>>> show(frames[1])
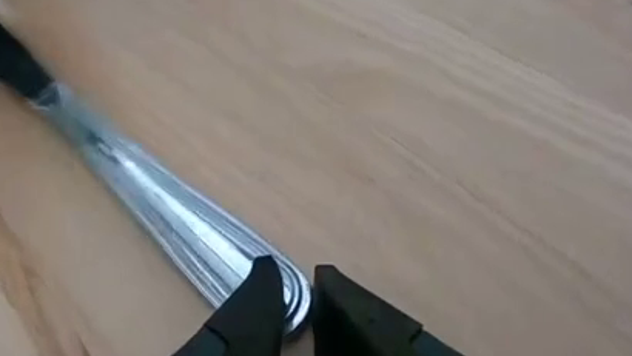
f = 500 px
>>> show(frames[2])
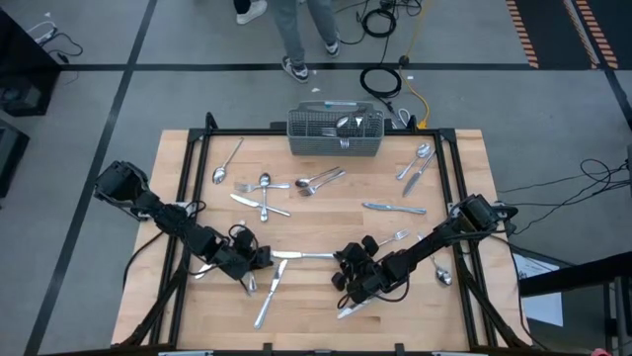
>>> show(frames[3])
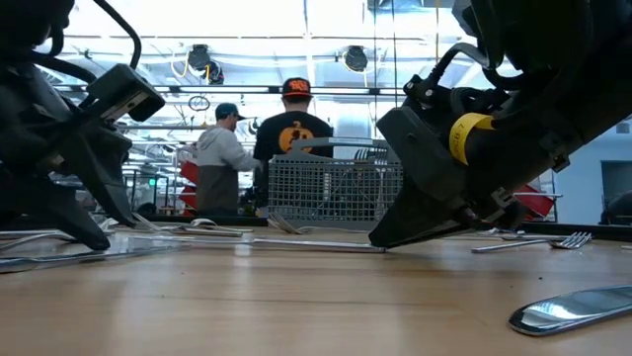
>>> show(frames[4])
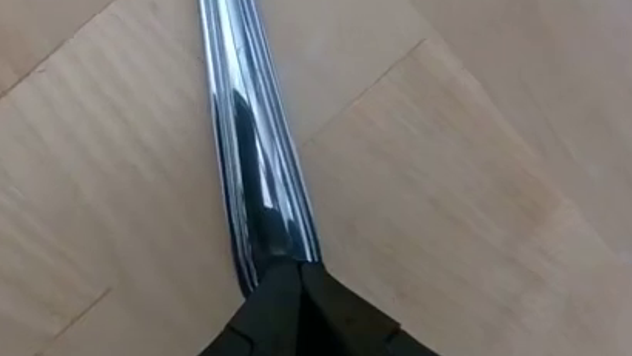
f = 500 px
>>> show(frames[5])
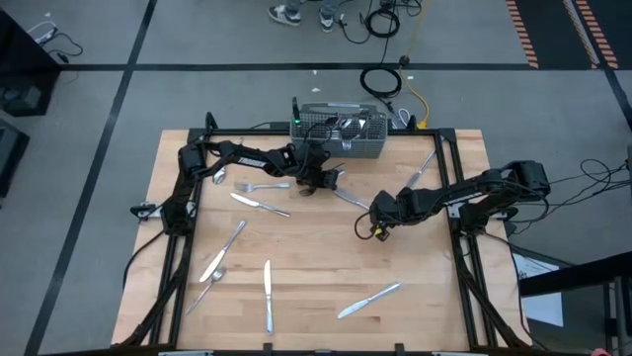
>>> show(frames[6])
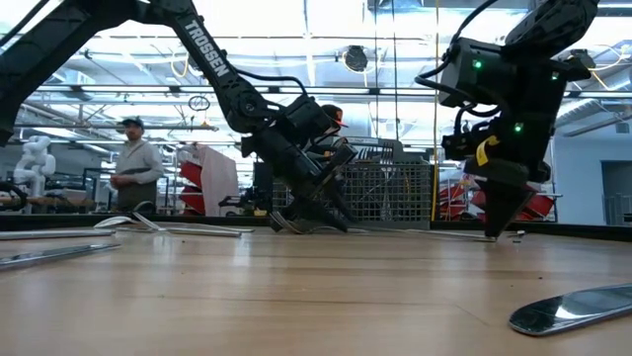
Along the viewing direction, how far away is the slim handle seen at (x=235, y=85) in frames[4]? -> 9.8 cm.
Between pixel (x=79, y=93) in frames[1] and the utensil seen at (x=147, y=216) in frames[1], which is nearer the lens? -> The utensil seen at (x=147, y=216) in frames[1].
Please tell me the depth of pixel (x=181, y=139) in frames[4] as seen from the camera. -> 9.7 cm.
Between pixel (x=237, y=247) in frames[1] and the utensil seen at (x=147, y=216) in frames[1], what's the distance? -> 2.3 cm.
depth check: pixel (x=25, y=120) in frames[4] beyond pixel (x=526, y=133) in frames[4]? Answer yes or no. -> No.
